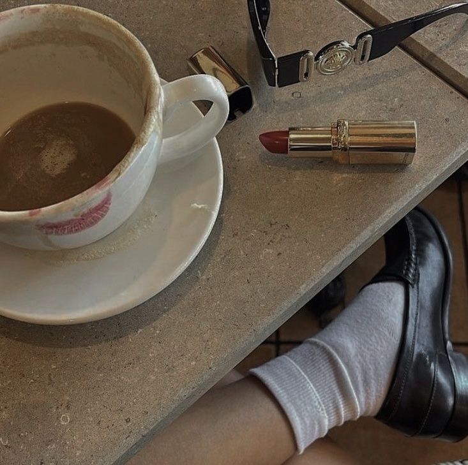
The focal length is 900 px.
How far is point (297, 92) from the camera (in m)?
0.518
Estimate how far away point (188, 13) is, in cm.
54.4
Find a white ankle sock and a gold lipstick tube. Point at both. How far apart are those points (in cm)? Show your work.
White ankle sock: at (341, 365), depth ≈ 64.7 cm
Gold lipstick tube: at (357, 142), depth ≈ 48.4 cm
Difference in the image plane ≈ 14.4 cm
Depth difference = 64.7 − 48.4 = 16.3 cm
Distance = √(difference in the image plane² + depth difference²) = √(14.4² + 16.3²) = 21.7 cm
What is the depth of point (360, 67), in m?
0.523
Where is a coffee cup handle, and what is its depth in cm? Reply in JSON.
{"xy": [202, 125], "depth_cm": 45.4}
